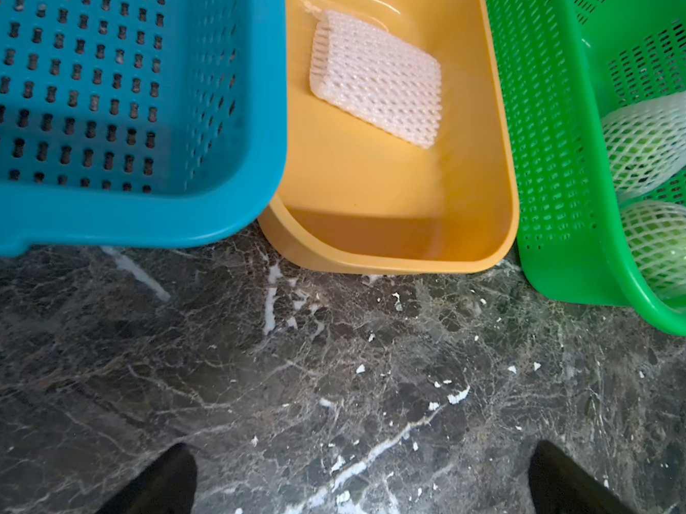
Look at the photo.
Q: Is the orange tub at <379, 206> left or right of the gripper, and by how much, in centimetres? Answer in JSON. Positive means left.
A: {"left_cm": -1.5}
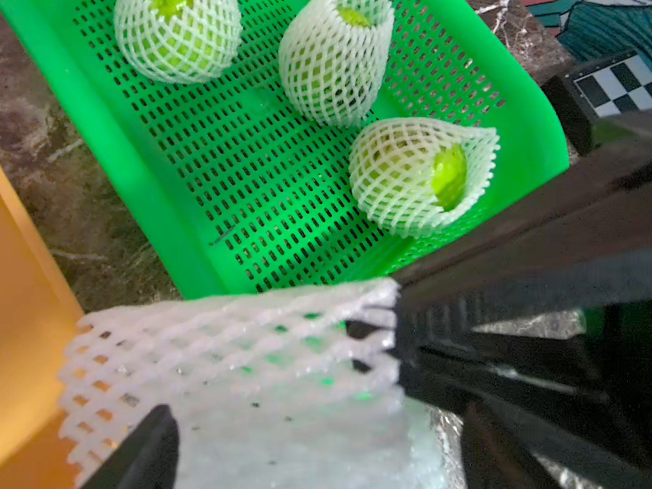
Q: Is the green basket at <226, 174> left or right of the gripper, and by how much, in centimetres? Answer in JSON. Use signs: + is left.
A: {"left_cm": 6.4}
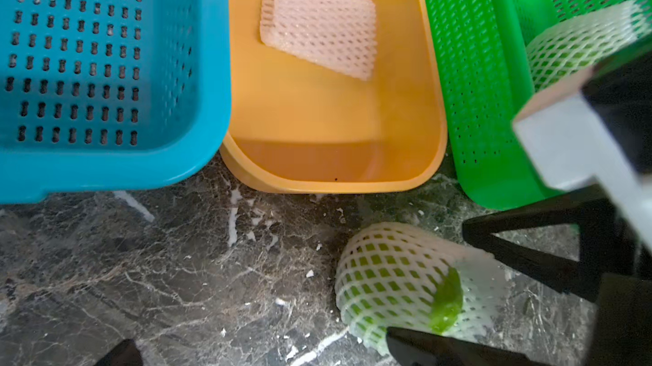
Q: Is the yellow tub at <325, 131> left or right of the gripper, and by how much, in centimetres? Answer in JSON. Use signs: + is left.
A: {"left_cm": -3.3}
